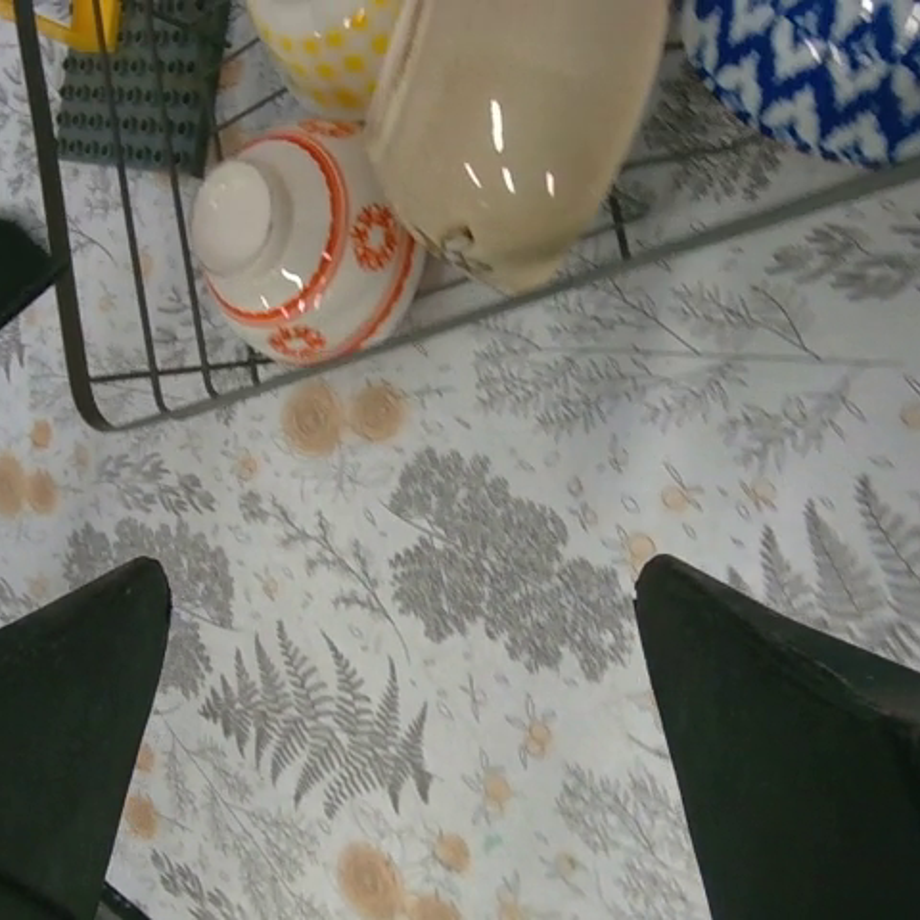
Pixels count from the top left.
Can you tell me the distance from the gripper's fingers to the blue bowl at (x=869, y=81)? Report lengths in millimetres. 170 millimetres
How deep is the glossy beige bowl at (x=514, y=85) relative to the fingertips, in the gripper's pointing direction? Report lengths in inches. 5.6 inches
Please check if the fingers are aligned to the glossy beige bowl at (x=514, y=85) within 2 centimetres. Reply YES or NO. NO
